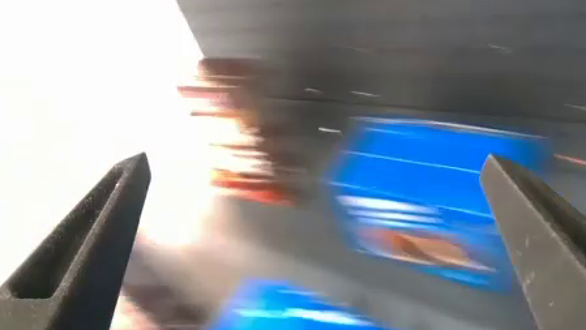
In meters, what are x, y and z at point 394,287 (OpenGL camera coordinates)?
(0.082, -0.099, -0.337)

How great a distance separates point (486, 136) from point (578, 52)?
87 millimetres

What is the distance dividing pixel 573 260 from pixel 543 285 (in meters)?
0.01

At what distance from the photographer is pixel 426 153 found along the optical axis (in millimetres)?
304

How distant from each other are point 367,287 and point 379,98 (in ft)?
0.60

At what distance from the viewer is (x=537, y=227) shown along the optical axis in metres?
0.10

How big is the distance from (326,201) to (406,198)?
14.7cm

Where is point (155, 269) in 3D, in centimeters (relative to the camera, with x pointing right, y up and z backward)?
(-9.3, -7.1, -28.3)

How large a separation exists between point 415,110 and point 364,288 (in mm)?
175

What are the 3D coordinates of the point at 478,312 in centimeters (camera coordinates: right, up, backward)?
(13.4, -10.7, -30.3)

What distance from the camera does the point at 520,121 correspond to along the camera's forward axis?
0.36 meters

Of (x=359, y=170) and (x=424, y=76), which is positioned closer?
(x=359, y=170)

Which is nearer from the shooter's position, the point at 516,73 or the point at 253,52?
the point at 516,73

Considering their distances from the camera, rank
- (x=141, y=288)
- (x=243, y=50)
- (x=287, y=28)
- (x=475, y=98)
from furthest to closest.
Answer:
(x=243, y=50)
(x=287, y=28)
(x=475, y=98)
(x=141, y=288)

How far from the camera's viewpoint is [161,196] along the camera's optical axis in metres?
0.52

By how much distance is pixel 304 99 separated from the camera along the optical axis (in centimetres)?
48.0

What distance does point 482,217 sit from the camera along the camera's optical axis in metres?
0.26

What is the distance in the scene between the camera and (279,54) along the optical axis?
1.476 ft

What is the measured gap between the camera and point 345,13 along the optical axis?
1.233 feet

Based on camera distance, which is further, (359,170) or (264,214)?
(264,214)

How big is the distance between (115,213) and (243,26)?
38.5cm

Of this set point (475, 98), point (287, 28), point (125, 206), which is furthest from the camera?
point (287, 28)

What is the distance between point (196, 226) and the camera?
0.46 meters
